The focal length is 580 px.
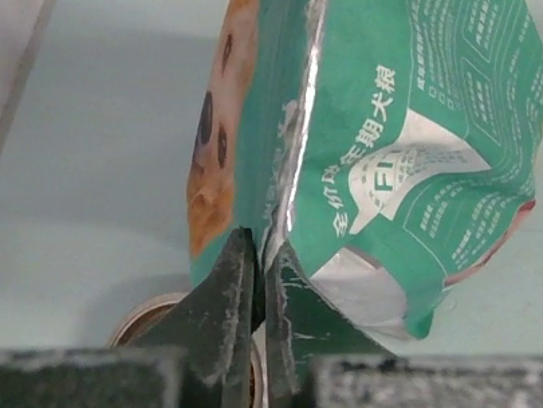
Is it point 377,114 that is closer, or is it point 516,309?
point 377,114

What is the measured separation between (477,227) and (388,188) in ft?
0.24

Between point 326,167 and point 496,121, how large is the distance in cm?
9.6

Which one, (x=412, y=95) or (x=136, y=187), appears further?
(x=136, y=187)

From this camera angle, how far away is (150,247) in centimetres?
51.8

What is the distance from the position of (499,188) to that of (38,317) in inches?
17.23

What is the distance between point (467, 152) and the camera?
0.22 metres

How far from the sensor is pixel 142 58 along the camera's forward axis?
0.57 meters

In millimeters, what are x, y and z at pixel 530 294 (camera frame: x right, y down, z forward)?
(187, 65, 421)

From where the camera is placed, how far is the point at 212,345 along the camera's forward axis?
0.08 metres

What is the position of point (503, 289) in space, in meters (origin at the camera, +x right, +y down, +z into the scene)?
(0.170, 0.062, 0.427)

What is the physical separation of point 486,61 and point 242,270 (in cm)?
16.8

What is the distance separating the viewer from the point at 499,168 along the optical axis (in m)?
0.24

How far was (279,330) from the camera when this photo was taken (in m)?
0.09

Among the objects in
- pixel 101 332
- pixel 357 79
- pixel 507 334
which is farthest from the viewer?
pixel 101 332

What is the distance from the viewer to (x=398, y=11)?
186 mm

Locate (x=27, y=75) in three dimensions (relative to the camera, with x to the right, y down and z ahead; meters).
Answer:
(-0.262, -0.138, 0.610)

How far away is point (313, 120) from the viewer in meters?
0.17

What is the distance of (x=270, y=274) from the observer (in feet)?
0.38

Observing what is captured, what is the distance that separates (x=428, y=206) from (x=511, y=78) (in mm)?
69

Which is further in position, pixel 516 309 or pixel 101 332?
pixel 101 332

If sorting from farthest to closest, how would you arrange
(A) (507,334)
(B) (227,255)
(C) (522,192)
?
(A) (507,334) → (C) (522,192) → (B) (227,255)

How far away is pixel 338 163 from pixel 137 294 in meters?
0.37
